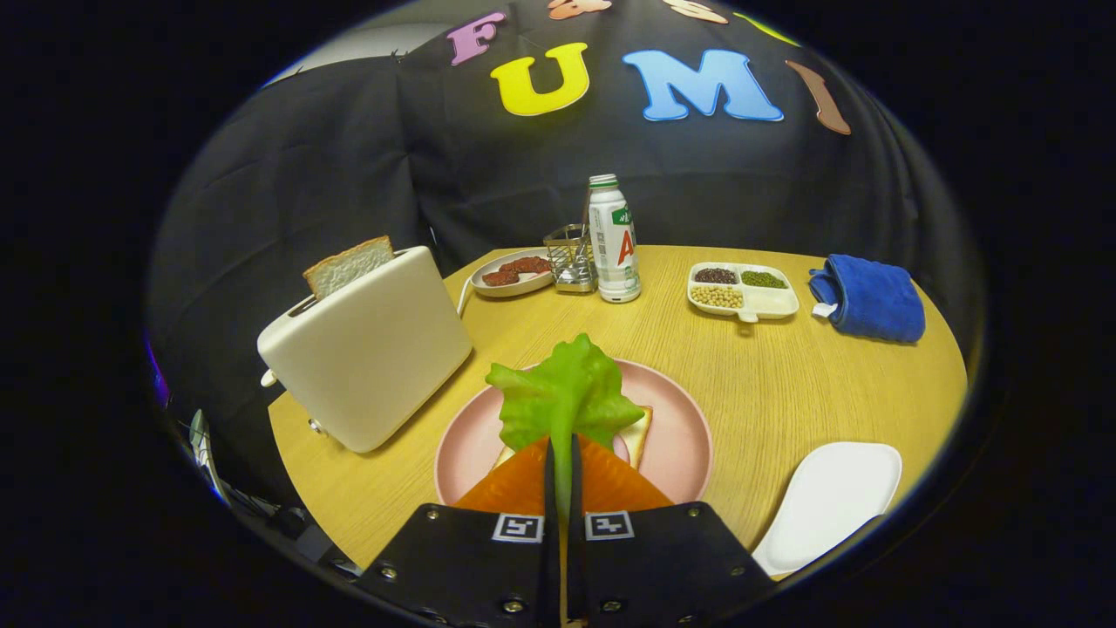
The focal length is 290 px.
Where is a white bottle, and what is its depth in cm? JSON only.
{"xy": [610, 215], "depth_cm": 33.3}
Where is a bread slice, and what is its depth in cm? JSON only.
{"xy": [354, 262], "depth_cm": 23.2}
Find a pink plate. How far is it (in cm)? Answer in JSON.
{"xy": [676, 465], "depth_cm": 17.3}
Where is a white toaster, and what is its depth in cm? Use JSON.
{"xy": [366, 347], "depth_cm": 21.9}
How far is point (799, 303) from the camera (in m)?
0.300
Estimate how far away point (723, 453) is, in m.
0.175
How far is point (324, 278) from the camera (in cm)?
20.5
